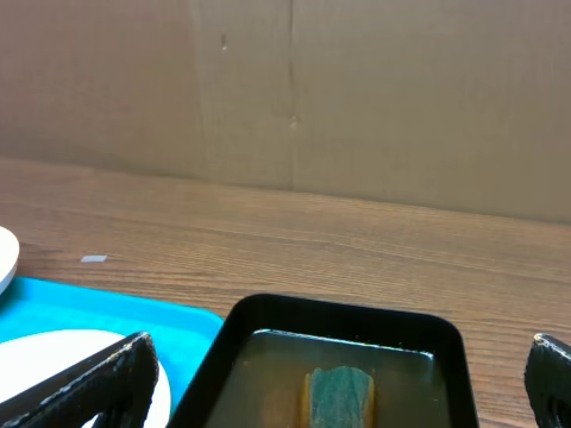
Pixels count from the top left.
For the fingers to point right at the white plate at pixel (11, 366), the wrist-cam view says move down.
Right now, the tray at pixel (39, 307) is 0.392 metres from the gripper tips.
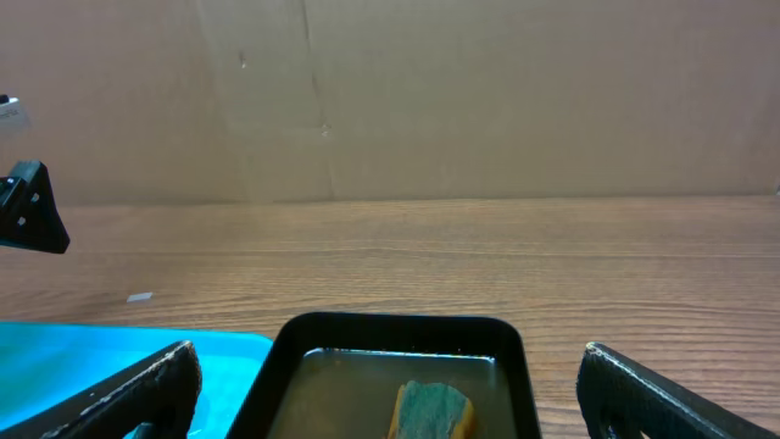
Right now, the black tray at pixel (321, 331) is 0.257 metres from the gripper tips.
